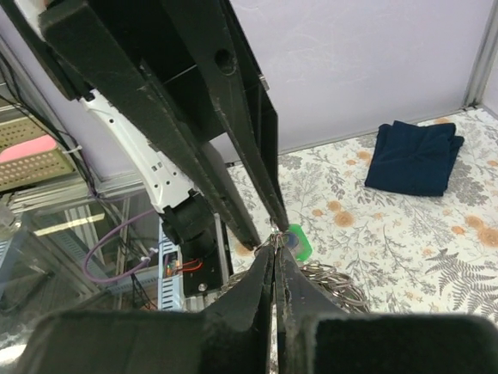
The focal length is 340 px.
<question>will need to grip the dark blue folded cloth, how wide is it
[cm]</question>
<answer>17.1 centimetres</answer>
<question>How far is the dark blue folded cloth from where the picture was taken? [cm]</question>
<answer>71.8 centimetres</answer>
